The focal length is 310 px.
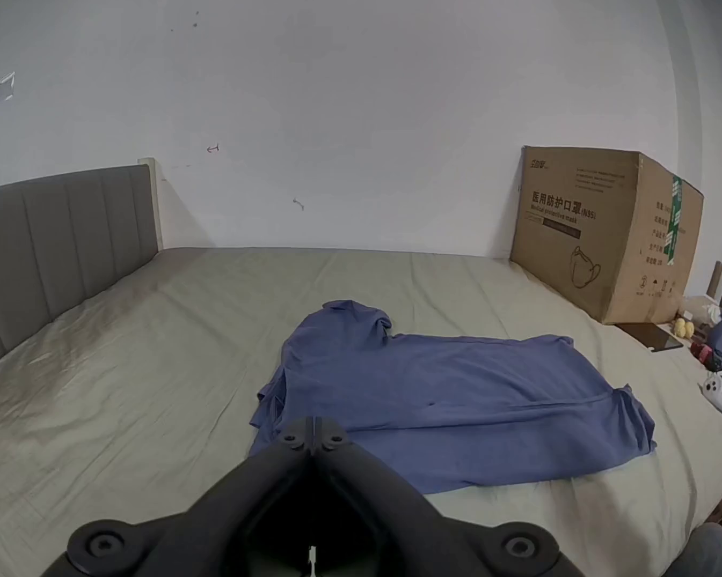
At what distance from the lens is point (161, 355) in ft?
1.462

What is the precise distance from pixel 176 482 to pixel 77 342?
0.422 metres

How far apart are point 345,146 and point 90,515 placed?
1188mm

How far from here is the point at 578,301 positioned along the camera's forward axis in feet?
2.764

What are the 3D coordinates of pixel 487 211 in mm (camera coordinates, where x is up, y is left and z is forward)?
(321, -541, 1202)

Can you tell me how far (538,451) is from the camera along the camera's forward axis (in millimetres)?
336

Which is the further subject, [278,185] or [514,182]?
[514,182]

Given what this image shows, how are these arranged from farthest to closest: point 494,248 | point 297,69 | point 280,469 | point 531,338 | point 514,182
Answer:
point 494,248, point 514,182, point 297,69, point 531,338, point 280,469

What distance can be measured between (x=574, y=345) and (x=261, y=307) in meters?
0.731

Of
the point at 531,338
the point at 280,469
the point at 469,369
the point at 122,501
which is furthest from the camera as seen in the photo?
the point at 531,338

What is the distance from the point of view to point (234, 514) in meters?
0.053

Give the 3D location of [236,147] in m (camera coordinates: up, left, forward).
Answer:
(0.535, 0.447, 0.992)

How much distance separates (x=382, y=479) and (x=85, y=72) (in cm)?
168.4

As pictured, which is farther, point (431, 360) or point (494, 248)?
point (494, 248)

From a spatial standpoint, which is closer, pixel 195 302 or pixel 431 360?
pixel 431 360

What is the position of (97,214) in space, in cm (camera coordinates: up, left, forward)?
(22.3, 75.2, 63.9)

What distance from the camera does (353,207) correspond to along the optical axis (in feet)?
3.732

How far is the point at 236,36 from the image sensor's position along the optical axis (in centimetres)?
81.5

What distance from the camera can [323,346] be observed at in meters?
0.521

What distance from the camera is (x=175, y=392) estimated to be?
1.231 feet

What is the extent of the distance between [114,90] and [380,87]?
3.622 feet

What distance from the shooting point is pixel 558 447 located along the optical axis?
13.35 inches

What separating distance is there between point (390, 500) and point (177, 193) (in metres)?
1.279
